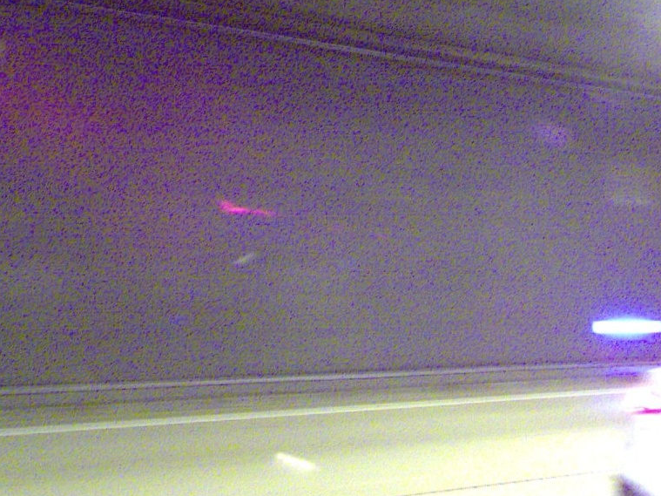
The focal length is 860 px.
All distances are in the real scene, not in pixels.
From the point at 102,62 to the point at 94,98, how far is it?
1.34 ft

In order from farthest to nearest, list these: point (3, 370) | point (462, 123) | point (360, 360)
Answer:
1. point (462, 123)
2. point (360, 360)
3. point (3, 370)

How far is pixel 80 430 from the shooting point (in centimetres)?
795

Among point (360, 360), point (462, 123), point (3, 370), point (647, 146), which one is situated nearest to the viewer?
point (3, 370)

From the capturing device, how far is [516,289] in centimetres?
1226

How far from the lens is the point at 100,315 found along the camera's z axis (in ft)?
32.9

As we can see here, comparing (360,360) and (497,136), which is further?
(497,136)

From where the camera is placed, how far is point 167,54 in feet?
34.5

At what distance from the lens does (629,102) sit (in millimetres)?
13238

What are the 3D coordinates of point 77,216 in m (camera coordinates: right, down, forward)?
(-2.77, -0.33, 10.06)

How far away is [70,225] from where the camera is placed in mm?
9944

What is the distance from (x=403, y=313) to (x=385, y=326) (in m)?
0.34

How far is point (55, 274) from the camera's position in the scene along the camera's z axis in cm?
989

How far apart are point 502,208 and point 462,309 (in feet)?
5.07

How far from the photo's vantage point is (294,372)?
10.9m

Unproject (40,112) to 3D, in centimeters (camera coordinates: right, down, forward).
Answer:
(-311, -141, 995)

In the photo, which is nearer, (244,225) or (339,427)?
(339,427)

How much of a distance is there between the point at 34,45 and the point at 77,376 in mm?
3488

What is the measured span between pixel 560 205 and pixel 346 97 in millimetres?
3695

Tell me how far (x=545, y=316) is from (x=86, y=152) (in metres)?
6.61

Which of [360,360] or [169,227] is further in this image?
[360,360]

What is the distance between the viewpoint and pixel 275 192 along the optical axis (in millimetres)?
10928

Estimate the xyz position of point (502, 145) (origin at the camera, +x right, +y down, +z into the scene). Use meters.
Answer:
(2.52, -1.43, 12.28)
